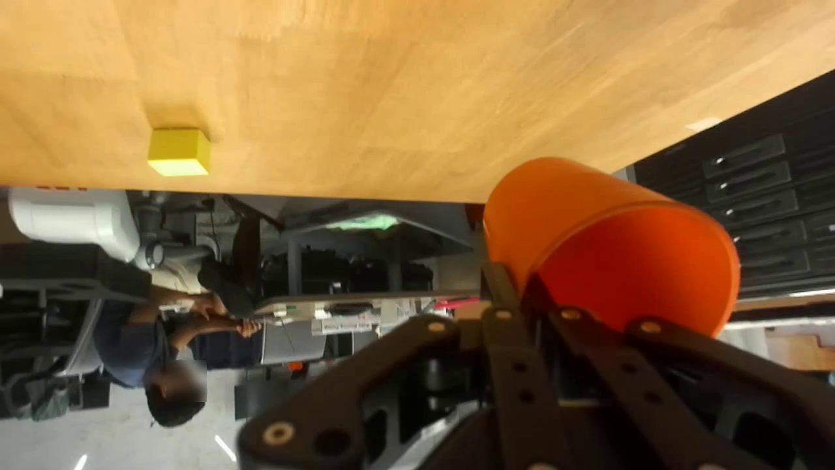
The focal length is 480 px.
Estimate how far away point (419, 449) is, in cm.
11.5
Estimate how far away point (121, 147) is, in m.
0.380
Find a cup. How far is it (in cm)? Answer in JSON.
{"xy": [587, 202], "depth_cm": 14.8}
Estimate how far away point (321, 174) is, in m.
0.480
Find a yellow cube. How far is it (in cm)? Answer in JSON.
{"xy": [179, 152], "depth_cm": 35.1}
